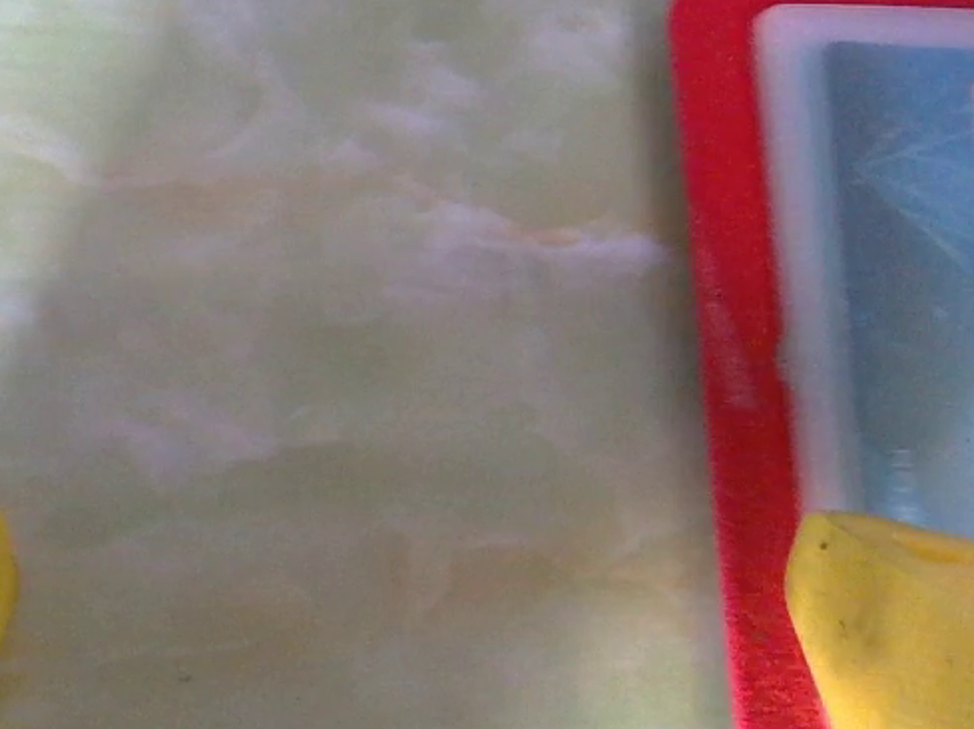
Q: Left or right: which way must the jaws travel to line up with the blue-grey card at (927, 124)?
A: right
Q: Going by the picture from the wrist, should the gripper shift up or shift down to point at the blue-grey card at (927, 124)?
A: up
Q: depth of the blue-grey card at (927, 124)
(in millimeters) Roughly is fine.
A: around 107 mm
